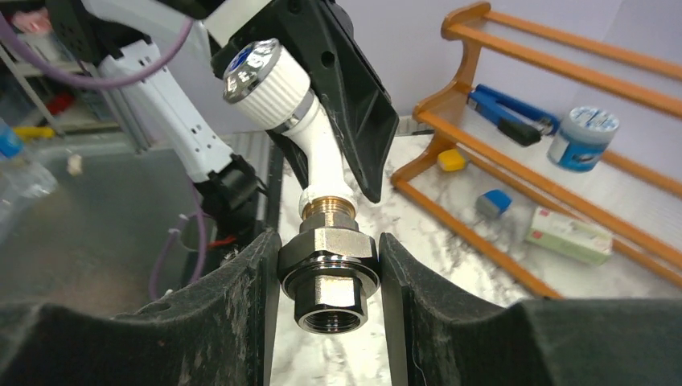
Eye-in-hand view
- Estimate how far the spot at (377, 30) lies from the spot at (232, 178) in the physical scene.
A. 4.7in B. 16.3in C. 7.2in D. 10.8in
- B
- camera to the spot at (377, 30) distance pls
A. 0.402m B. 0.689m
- B
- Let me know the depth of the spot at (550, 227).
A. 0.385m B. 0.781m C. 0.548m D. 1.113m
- C
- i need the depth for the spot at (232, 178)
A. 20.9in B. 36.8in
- A
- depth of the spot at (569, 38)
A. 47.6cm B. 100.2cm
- A
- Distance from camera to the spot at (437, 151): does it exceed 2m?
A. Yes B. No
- B
